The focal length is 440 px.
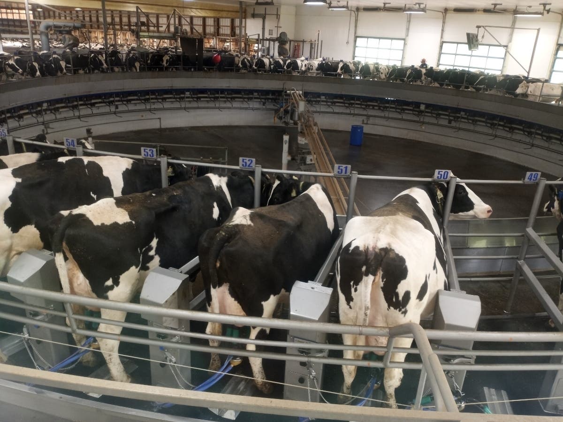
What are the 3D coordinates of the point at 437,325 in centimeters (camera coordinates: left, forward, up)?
(-100, 280, -74)

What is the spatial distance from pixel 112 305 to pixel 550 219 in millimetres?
6148

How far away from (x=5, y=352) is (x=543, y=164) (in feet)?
41.1

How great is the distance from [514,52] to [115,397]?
18.2 metres

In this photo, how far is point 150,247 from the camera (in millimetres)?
3568

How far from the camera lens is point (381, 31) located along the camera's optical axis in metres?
19.7

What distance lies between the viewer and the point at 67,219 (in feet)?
9.96

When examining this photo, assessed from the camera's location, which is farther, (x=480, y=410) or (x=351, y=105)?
(x=351, y=105)

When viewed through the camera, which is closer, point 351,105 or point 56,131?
point 56,131

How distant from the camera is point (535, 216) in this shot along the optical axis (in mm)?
4484

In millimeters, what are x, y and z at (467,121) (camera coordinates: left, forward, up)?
(-5782, 13539, 2785)

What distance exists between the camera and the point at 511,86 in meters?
13.3

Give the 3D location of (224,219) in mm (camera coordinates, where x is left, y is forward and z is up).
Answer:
(583, 4430, -88)

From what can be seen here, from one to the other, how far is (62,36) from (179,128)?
9353mm

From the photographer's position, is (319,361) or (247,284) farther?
(247,284)

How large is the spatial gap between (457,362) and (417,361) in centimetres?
130

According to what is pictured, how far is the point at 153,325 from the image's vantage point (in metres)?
2.96

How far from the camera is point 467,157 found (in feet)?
41.5

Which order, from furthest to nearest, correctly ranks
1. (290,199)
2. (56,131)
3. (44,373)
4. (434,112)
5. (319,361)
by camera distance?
(434,112) → (56,131) → (290,199) → (319,361) → (44,373)

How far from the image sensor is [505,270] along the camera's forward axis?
19.1ft

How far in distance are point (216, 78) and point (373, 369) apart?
1278 centimetres

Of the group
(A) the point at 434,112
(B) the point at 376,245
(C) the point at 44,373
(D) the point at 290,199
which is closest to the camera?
(C) the point at 44,373

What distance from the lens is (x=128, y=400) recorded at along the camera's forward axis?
2.95 metres
